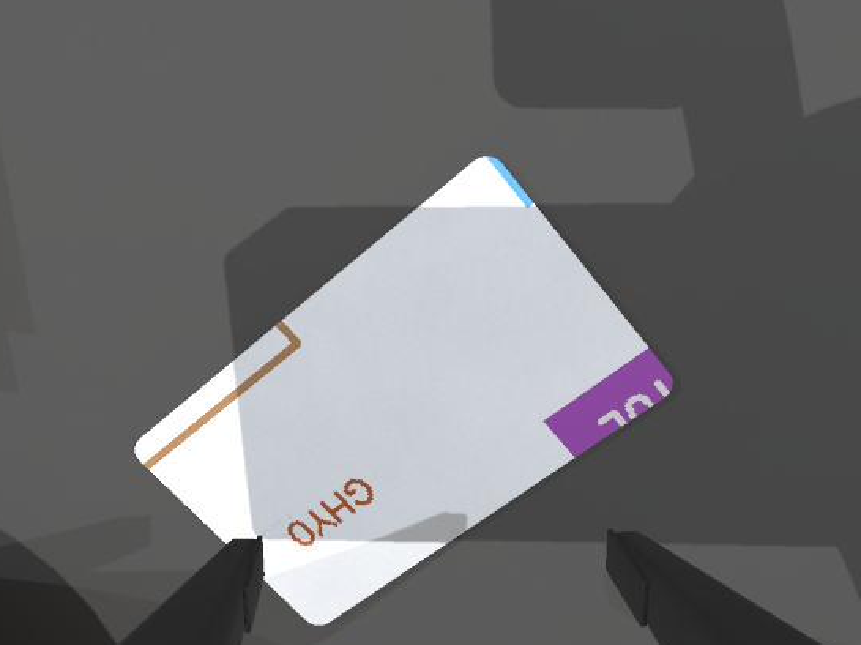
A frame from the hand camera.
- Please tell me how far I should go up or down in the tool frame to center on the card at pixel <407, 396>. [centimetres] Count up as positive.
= 1.7
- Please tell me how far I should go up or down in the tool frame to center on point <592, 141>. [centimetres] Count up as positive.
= 6.1
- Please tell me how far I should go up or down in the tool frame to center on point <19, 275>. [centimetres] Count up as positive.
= 3.8
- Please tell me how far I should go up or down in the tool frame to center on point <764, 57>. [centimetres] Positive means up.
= 7.4
